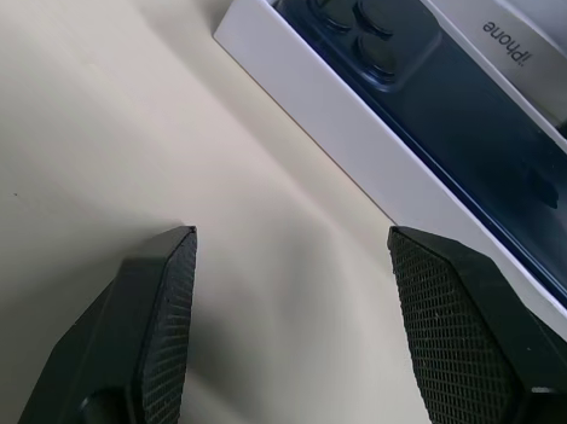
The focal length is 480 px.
In camera coordinates, the point at 117,197 has a depth of 10 centimeters.
In camera coordinates, the white box located at 345,108 has a depth of 12 centimeters.
In camera coordinates, the point at 422,286 has a depth of 9 centimeters.
In camera coordinates, the point at 450,214 has a depth of 12 centimeters.
In camera coordinates, the point at 133,248 has a depth of 9 centimeters.
In camera coordinates, the point at 198,300 has a depth of 10 centimeters.
